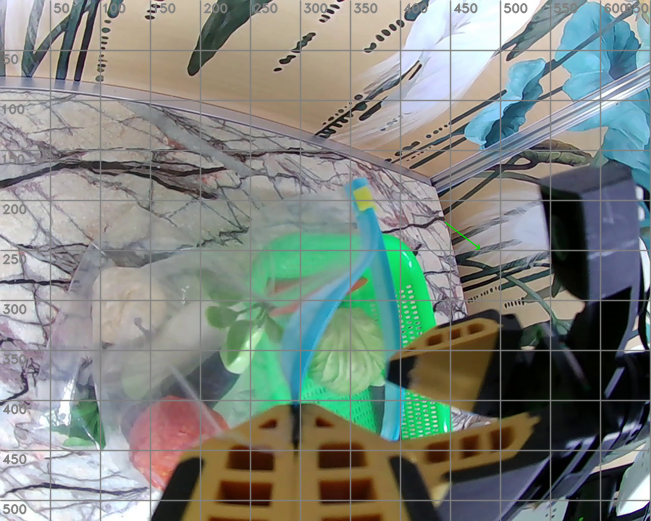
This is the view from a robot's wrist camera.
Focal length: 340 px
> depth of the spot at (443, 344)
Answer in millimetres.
154 millimeters
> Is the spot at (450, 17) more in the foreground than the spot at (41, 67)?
no
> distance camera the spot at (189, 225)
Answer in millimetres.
364 millimeters
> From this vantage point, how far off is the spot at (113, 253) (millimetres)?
300 millimeters
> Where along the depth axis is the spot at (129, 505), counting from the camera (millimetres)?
218 millimeters
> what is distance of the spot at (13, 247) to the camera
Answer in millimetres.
233 millimeters
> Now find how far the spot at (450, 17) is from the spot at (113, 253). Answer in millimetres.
496 millimeters
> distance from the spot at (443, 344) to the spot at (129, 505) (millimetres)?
312 millimeters
